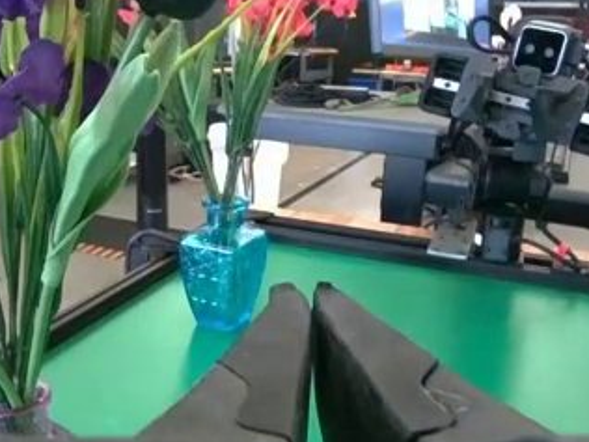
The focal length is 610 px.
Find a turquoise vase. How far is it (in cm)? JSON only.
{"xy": [224, 247], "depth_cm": 56.1}
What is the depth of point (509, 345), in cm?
57.6
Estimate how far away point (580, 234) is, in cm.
96.1
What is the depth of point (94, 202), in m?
0.214
